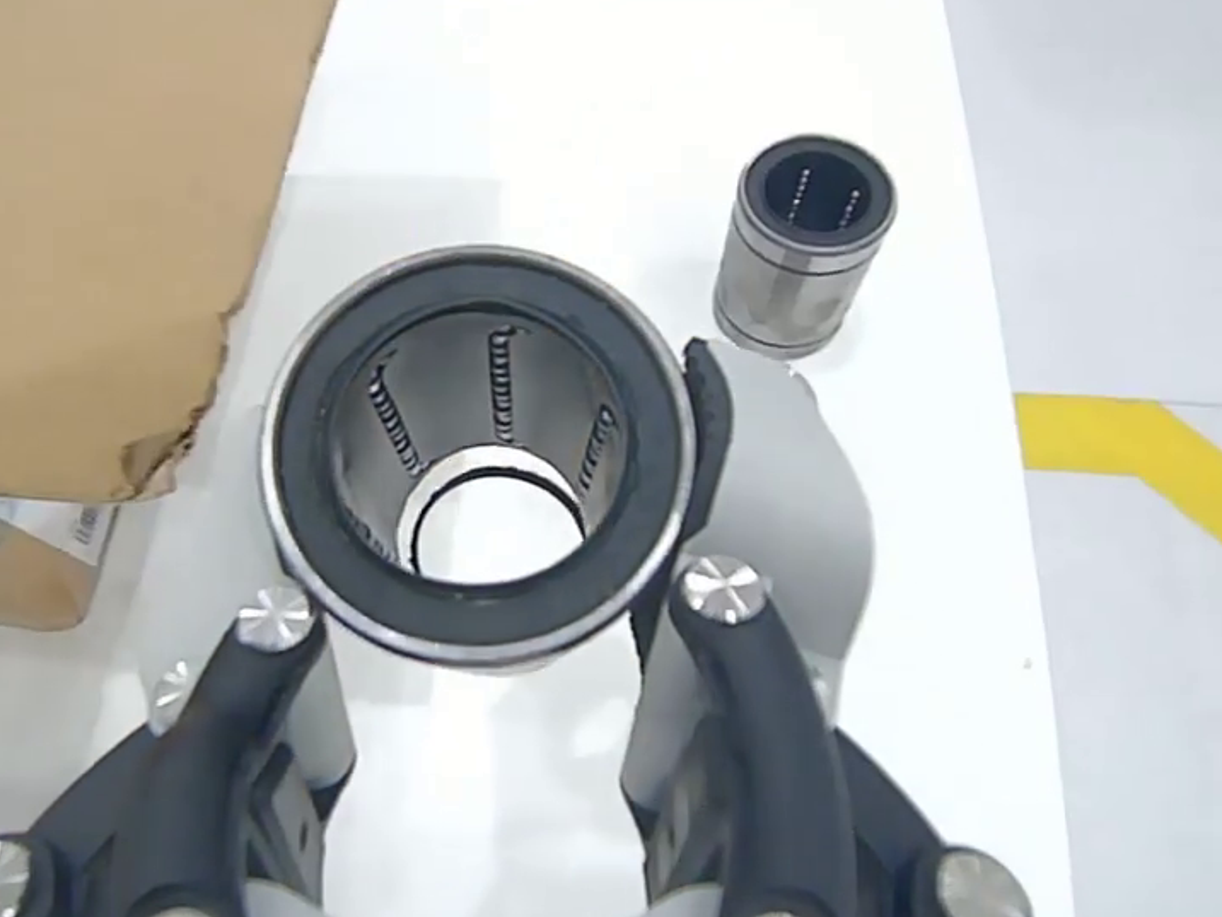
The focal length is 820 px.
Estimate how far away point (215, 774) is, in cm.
7.0
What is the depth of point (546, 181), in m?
0.38
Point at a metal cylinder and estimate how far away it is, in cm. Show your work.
Location: (843, 204)
Edges: (732, 213), (862, 277)
Size in pixels = sqrt((862 - 732)^2 + (277 - 213)^2) = 145 px
Real size ≈ 4.8 cm
Distance from the camera = focal length * real size / size in pixels = 820 * 4.8 / 145 = 27.1 cm
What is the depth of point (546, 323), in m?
0.10
